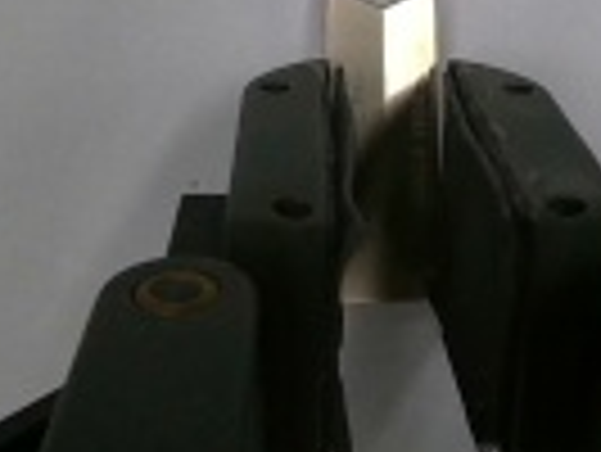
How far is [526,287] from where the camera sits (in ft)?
0.252

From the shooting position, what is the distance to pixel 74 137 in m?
0.111

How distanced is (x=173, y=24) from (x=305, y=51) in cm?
1.5

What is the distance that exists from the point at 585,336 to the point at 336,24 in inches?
1.80

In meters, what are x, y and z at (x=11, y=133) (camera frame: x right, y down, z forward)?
(-0.032, -0.011, 0.110)

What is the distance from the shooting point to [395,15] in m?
0.101

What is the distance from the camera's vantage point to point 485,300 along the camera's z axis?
0.085m

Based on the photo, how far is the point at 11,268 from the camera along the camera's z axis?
4.42 inches

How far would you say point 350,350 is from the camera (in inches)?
4.43

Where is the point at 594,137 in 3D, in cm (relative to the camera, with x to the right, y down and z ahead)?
(3.4, -1.0, 11.2)

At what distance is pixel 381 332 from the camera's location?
0.111 meters

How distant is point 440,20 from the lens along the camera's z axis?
0.108 m

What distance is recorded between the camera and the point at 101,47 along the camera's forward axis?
10.9 cm

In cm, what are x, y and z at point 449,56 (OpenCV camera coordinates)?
(1.6, -1.8, 10.4)
